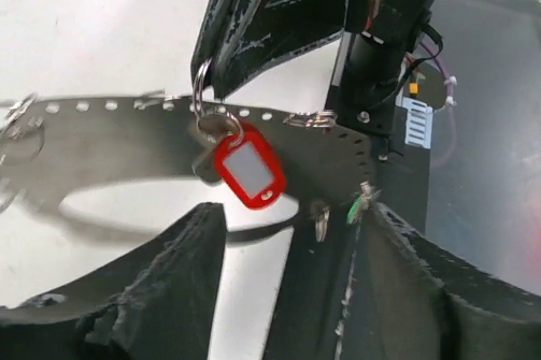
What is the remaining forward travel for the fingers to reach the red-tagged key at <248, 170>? 2.3 cm.
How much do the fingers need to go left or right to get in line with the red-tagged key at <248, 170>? 1.7 cm left, more or less.
